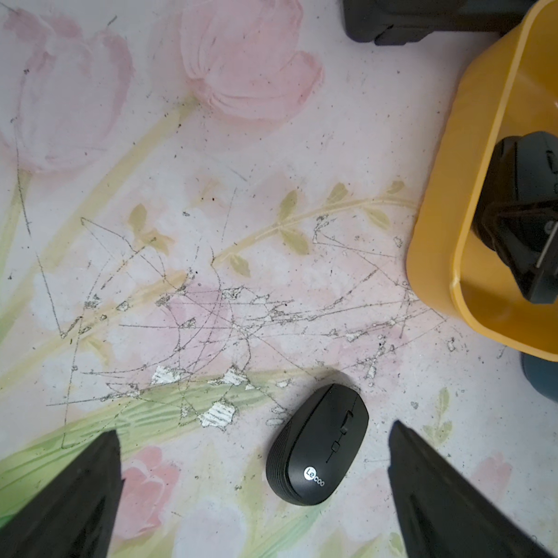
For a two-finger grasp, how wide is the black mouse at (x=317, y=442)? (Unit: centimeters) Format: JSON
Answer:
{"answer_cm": 5.9}
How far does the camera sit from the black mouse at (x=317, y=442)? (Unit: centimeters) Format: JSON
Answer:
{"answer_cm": 23.9}
